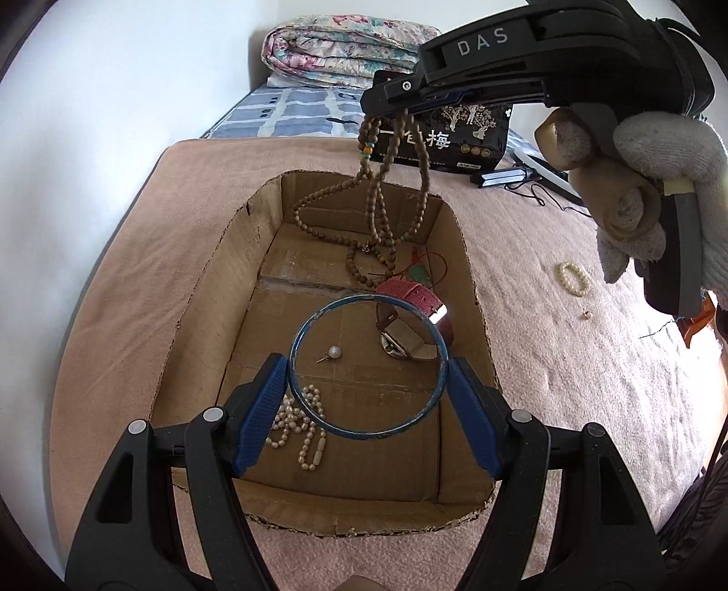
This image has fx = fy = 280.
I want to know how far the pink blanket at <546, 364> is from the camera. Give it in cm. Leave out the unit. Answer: 22.0
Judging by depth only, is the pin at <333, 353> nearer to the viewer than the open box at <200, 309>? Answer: No
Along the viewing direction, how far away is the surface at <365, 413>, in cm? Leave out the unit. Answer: 17.4
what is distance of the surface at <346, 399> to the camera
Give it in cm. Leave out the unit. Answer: 17.8
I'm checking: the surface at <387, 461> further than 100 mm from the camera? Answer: Yes
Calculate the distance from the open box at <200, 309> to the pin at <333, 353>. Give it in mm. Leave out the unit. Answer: 97
